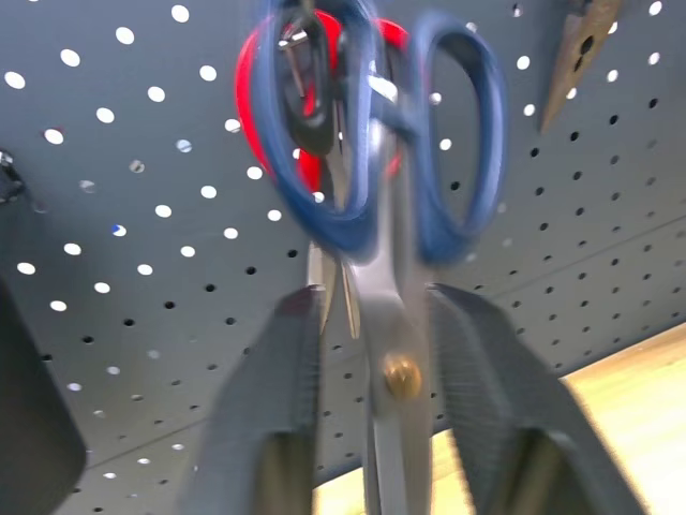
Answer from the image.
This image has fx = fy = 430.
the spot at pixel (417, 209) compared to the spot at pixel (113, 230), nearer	the spot at pixel (417, 209)
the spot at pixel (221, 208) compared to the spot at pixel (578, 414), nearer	the spot at pixel (578, 414)
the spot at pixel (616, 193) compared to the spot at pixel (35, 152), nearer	the spot at pixel (35, 152)
